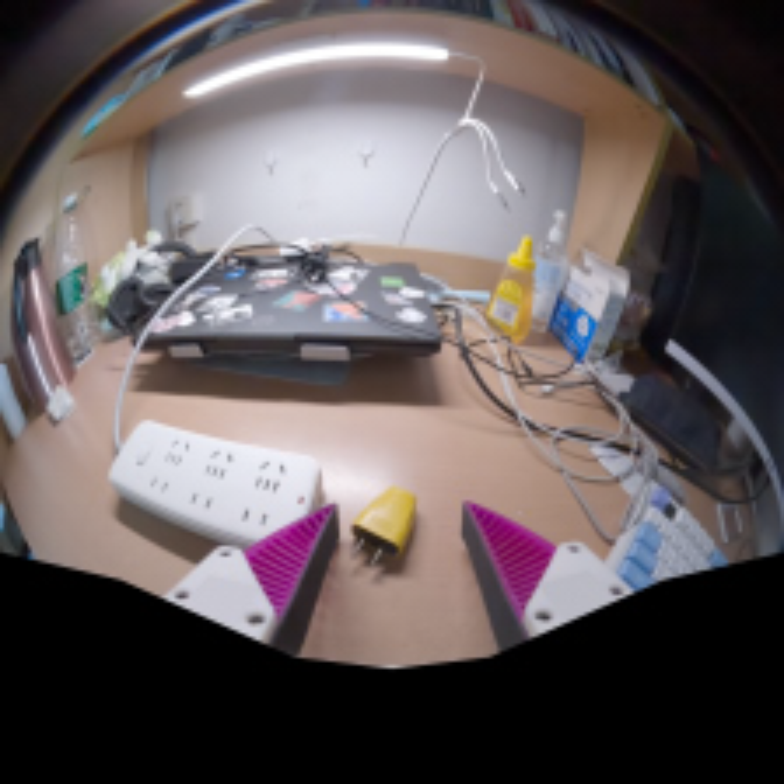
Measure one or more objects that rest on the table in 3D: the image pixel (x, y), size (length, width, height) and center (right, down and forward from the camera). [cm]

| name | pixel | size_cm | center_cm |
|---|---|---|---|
| yellow plug adapter | [386, 523] | [4.2, 3.5, 2.5] | [-0.5, 8.5, 18.5] |

